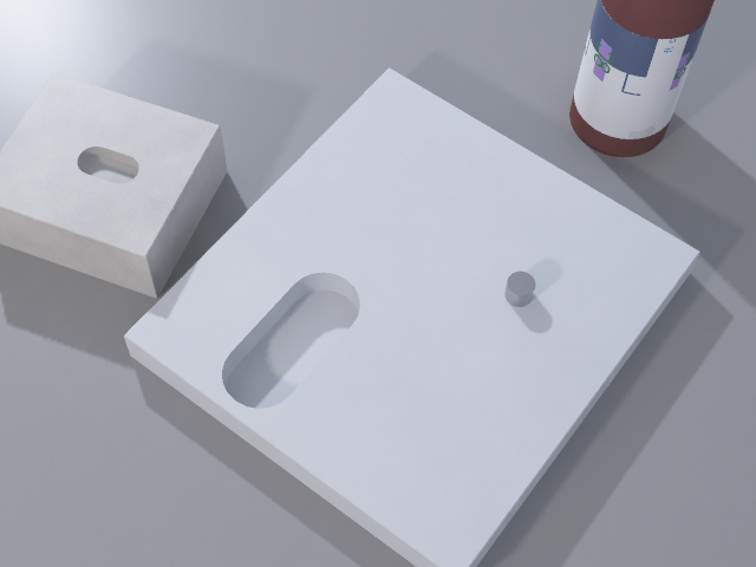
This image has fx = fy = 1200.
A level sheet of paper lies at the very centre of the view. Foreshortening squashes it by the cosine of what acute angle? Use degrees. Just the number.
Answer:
31
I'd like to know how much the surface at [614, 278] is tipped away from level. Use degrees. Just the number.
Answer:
0
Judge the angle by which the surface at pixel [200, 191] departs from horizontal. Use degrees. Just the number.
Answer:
90
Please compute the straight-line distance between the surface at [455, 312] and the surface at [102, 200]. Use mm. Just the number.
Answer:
166
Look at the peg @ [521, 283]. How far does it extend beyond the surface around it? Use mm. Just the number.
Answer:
10
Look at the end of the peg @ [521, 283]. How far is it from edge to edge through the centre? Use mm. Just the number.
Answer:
13
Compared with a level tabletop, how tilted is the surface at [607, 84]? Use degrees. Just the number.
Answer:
90
